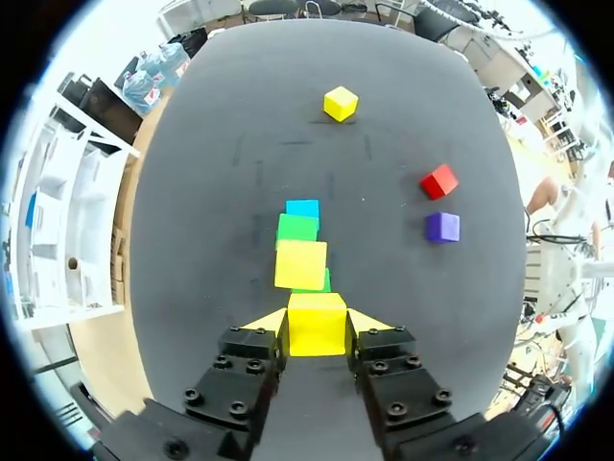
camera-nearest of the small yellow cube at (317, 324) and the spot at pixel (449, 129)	The small yellow cube at (317, 324).
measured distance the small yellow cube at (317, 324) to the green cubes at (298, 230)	79 mm.
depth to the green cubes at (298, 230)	158 mm.
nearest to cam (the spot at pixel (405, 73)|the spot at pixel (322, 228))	The spot at pixel (322, 228).
